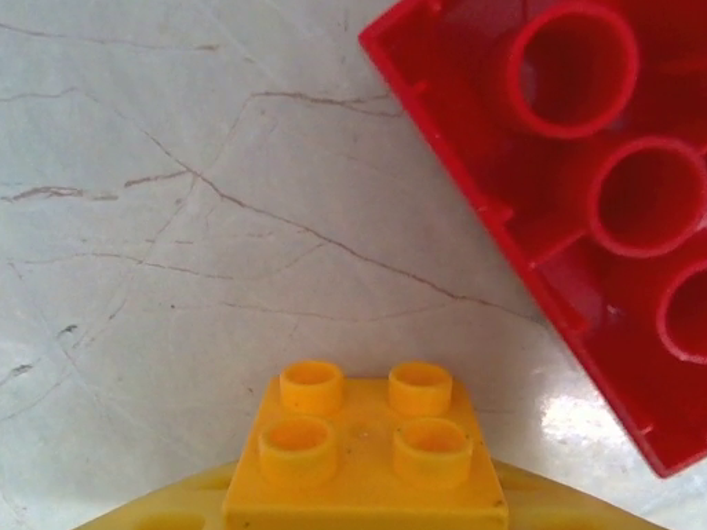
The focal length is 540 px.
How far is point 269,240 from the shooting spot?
8.3 centimetres

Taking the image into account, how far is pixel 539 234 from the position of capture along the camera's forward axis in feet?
0.225

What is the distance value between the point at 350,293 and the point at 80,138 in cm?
4.6

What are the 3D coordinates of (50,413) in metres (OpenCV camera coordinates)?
(-0.052, 0.026, 0.092)

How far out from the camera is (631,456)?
0.090 meters

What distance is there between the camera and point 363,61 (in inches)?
2.99

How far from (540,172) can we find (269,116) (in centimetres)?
4.0

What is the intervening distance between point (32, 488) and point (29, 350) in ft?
0.091

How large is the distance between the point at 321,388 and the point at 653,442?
0.045m

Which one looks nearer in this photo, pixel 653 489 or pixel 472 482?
pixel 472 482

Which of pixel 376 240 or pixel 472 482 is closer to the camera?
pixel 472 482

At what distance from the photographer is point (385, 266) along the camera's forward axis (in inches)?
3.29

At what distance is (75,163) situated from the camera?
0.081m

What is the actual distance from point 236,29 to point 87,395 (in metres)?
0.064

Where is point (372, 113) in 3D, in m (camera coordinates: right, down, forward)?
(0.003, -0.021, 0.078)

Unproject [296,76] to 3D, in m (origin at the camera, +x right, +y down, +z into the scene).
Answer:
(-0.008, -0.026, 0.077)

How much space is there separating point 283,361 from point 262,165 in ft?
0.103

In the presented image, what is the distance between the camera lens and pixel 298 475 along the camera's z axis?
61 millimetres

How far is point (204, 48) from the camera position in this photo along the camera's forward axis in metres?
0.076

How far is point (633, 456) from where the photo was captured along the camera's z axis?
9.0 centimetres

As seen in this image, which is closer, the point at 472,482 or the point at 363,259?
the point at 472,482
